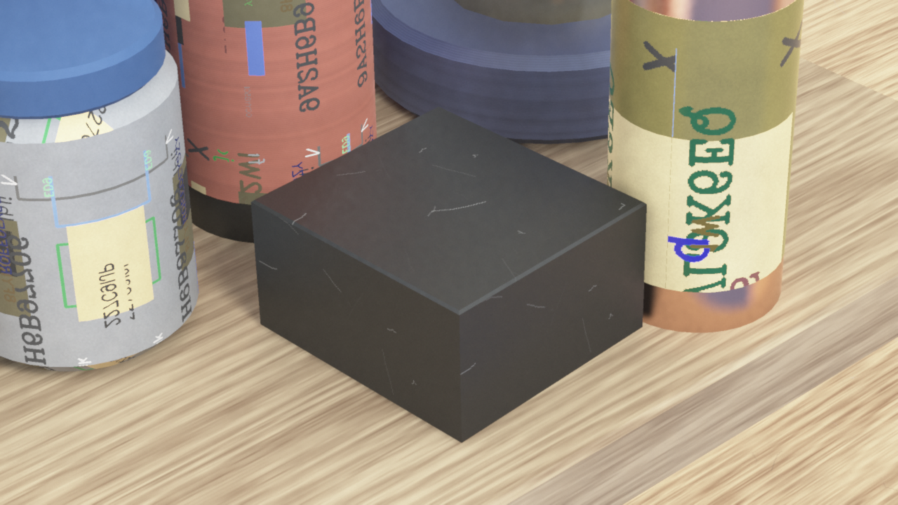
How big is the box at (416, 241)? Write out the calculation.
True span ≈ 10.5 cm
Endpoints: (303, 175), (602, 352)
Span in the image = √((602 - 303)² + (352 - 175)²) = 347 px
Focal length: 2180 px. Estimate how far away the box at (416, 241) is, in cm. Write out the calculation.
Depth = focal length × true span / span in the image = 2180 × 10.5 / 347 = 66.0 cm
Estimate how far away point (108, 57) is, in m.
0.608
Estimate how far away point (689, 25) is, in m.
0.613
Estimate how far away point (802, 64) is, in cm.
81.4
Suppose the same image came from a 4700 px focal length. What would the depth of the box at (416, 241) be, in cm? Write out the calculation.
Depth = focal length × true span / span in the image = 4700 × 10.5 / 347 = 142.2 cm
